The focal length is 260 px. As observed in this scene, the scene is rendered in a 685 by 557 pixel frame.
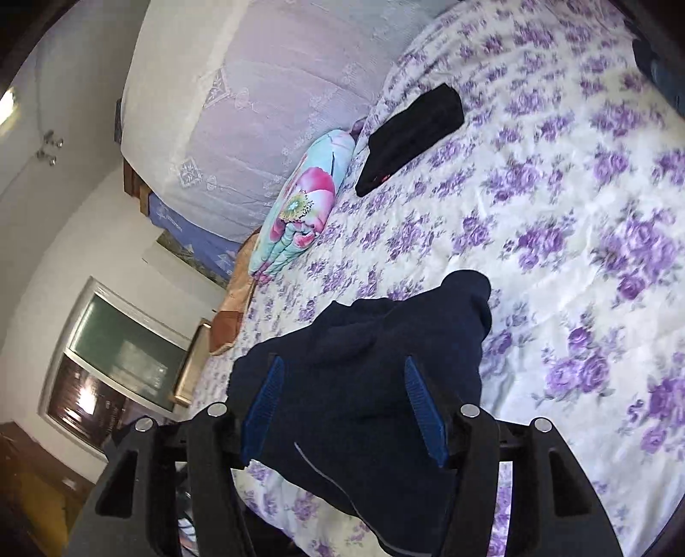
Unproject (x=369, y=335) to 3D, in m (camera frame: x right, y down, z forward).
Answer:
(0.022, 0.039, 0.235)

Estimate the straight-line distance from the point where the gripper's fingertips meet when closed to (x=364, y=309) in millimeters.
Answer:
167

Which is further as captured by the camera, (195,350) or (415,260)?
(195,350)

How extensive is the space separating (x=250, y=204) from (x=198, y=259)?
93.9cm

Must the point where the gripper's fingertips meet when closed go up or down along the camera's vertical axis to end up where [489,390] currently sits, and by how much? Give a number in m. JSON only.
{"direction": "down", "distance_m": 0.029}

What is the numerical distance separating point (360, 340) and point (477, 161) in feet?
0.87

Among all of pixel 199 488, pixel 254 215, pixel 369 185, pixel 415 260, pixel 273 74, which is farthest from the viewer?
pixel 254 215

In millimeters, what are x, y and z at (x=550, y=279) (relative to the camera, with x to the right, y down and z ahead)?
(144, -8, 144)

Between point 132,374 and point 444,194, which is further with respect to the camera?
point 132,374

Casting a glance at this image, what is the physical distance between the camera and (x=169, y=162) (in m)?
0.95

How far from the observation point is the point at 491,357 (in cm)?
15.9

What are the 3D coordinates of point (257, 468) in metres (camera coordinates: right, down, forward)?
(-0.135, 0.275, 0.328)

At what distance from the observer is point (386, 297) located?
1.012 feet

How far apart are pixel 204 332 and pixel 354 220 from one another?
1.62 m

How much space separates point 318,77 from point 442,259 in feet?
2.43

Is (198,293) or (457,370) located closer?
(457,370)

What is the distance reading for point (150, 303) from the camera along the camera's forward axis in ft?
5.13

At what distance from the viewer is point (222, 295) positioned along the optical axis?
1927mm

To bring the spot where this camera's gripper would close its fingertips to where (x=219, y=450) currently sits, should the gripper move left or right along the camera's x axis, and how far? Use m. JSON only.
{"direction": "left", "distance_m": 0.036}

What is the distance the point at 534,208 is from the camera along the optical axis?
180mm

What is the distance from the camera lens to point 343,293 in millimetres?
404

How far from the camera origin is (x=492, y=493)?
4.2 cm

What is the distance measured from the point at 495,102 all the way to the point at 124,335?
7.479 ft

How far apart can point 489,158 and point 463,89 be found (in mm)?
305

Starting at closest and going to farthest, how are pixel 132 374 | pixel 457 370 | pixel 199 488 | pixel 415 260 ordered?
1. pixel 199 488
2. pixel 457 370
3. pixel 415 260
4. pixel 132 374

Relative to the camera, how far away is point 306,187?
635 mm

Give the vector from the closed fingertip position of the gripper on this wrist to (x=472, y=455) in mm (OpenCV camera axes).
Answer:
(34, 9, -72)
